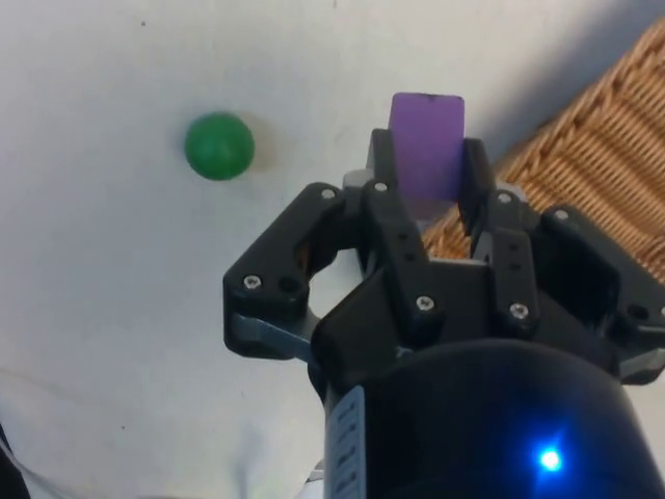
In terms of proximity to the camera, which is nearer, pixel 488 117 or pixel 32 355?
pixel 488 117

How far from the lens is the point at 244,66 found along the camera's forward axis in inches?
15.65

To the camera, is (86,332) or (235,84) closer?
(235,84)

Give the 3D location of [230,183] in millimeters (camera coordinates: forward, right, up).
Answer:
(452, -75, 55)

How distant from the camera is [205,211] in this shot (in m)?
0.468

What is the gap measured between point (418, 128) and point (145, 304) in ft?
1.206

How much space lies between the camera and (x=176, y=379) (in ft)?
1.934

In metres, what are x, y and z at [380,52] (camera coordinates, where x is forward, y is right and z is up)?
(0.392, 0.029, 0.129)

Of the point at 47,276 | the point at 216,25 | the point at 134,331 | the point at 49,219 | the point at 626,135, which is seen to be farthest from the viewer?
the point at 134,331

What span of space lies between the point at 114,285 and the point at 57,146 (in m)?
0.127

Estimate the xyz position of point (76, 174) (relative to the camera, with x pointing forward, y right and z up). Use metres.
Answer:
(0.447, -0.181, 0.061)

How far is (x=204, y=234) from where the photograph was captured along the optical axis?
0.481m

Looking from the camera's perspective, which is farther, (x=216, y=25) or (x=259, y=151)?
(x=259, y=151)

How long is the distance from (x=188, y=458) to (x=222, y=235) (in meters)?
0.303

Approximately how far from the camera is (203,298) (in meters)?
0.524

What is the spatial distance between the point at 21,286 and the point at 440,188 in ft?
1.367

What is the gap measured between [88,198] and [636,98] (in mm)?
377

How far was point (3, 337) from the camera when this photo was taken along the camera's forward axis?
1.809 ft

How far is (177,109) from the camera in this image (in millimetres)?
416

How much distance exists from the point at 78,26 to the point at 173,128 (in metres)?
0.081

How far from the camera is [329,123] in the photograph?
42.2 cm

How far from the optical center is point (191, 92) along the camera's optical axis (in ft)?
1.340

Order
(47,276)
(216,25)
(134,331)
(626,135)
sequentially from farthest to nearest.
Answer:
1. (134,331)
2. (47,276)
3. (626,135)
4. (216,25)
